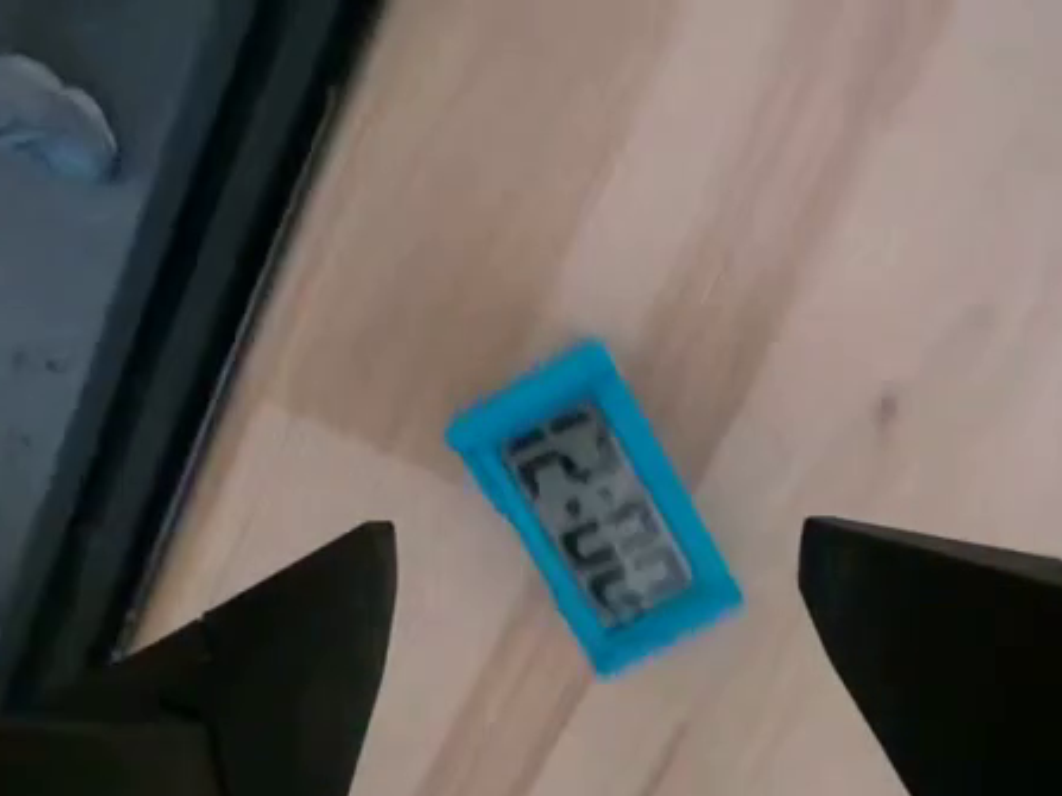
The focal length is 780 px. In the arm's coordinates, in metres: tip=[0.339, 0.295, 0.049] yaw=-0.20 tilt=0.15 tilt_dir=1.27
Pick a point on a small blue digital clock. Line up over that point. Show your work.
Small blue digital clock: pixel (599, 504)
Spot straight below the gripper: (588, 474)
Error right in the picture ~ 0.002 m
Error up in the picture ~ -0.006 m
Picture right, in the arm's axes = (cos(yaw), sin(yaw)) = (cos(-0.20), sin(-0.20)) = (0.980, -0.199)
Picture up, in the arm's axes = (-sin(yaw), cos(yaw)) = (0.199, 0.980)
Move = error right * picture right + error up * picture up = 0.002 * (0.980, -0.199) + (-0.006) * (0.199, 0.980) = (0.001, -0.006) m
New position = tip + move = (0.339, 0.295) + (0.001, -0.006) = (0.340, 0.289) m
Length of the move = sqrt(0.001**2 + (-0.006)**2) = 0.006 m
Already lined up (within 0.02 m)? 0.006 < 0.02, so yes
